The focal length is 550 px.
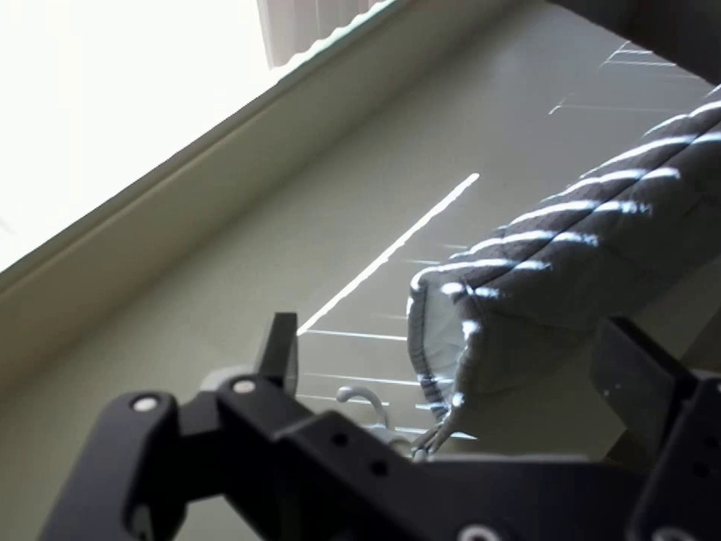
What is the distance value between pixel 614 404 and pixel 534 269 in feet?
0.42

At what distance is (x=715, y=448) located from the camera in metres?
0.09

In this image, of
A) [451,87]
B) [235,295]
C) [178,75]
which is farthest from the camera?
[451,87]

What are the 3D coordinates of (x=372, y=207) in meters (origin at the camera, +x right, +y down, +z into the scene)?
(0.010, -0.054, 0.465)

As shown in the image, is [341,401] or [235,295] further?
[235,295]

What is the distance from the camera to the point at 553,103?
522 mm

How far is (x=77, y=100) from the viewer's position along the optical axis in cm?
30.9

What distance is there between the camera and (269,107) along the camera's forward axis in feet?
1.36

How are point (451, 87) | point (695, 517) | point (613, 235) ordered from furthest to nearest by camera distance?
point (451, 87), point (613, 235), point (695, 517)

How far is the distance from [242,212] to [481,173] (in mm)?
208

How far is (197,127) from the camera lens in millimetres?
382

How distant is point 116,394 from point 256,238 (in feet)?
0.52

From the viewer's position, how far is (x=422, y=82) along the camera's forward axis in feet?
1.76

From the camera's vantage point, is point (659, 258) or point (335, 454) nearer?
point (335, 454)

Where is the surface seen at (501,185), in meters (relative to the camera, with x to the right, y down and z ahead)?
(0.119, -0.073, 0.475)

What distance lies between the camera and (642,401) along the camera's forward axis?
0.14 metres

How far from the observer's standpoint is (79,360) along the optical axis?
39.9 cm

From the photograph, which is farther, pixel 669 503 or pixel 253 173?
pixel 253 173

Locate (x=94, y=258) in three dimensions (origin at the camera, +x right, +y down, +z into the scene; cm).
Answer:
(-18.4, -0.9, 37.3)

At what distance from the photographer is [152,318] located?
0.41 m

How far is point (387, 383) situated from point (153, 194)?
0.690 ft

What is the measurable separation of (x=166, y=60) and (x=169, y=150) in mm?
61

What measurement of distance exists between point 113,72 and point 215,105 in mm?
84
